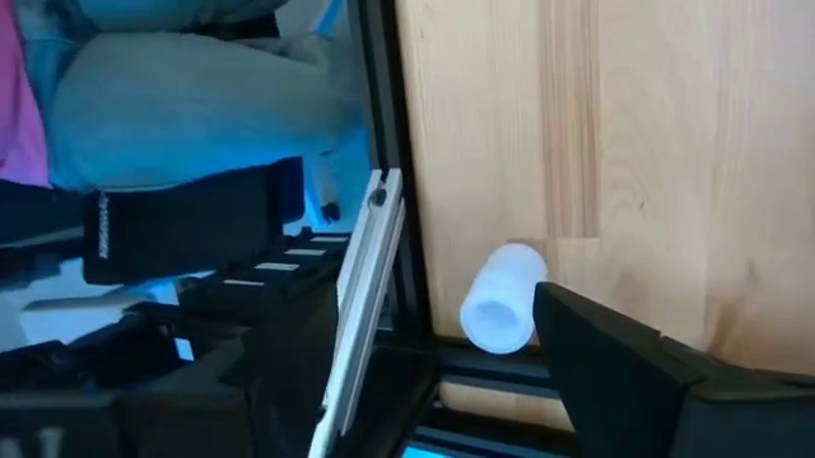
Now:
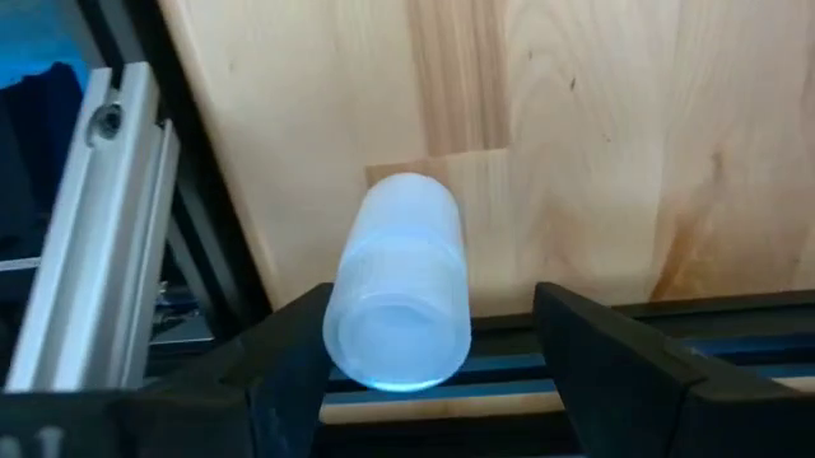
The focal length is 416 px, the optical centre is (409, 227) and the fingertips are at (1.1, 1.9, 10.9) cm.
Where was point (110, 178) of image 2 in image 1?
[377, 226]
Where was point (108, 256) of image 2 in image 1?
[374, 263]
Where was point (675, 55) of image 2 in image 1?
[712, 193]
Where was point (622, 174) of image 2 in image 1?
[678, 264]
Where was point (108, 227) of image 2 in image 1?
[376, 250]
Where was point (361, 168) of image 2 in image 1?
[505, 238]
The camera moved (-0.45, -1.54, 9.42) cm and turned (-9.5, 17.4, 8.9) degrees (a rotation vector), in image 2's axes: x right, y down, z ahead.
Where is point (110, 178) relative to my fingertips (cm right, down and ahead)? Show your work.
Same point in image 1: (377, 226)
Lens distortion: small
Corrected for the turn = (377, 226) rotated by (9.5, -17.4, -8.9) degrees = (236, 169)
Parallax in x = 236 − 110 = 126 px
Pixels from centre = 236 − 409 = -173 px
Depth = (focal length × move right − pixels from centre × move ahead) / parallax = (416 × (-0.45) − (-173) × 9.42) / 126 = (-187.2 − (-1629.66)) / 126 = 1442.46 / 126 = 11.4 cm
Right of the camera = (x − centre x) × depth / focal length = (110 − 409) × 11.4 / 416 = -8.2 cm
Down from the camera = (y − centre y) × depth / focal length = (178 − 227) × 11.4 / 416 = -1.3 cm
From the fingertips = (right, down, depth) − fingertips = (-8.2, -1.3, 11.4) − (1.1, 1.9, 10.9) = (-9.3, -3.2, 0.5) cm
Between the fingers? no
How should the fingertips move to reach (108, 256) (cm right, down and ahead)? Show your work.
Same point in image 1: (374, 263)
Lens distortion: small
Corrected for the turn = (374, 263) rotated by (9.5, -17.4, -8.9) degrees = (241, 209)
Parallax in x = 241 − 108 = 133 px
Pixels from centre = 241 − 409 = -168 px
Depth = (focal length × move right − pixels from centre × move ahead) / parallax = (416 × (-0.45) − (-168) × 9.42) / 133 = (-187.2 − (-1582.56)) / 133 = 1395.36 / 133 = 10.5 cm
Right of the camera = (x − centre x) × depth / focal length = (108 − 409) × 10.5 / 416 = -7.6 cm
Down from the camera = (y − centre y) × depth / focal length = (256 − 227) × 10.5 / 416 = 0.7 cm
From the fingertips = (right, down, depth) − fingertips = (-7.6, 0.7, 10.5) − (1.1, 1.9, 10.9) = (-8.7, -1.2, -0.4) cm
Between the fingers? no
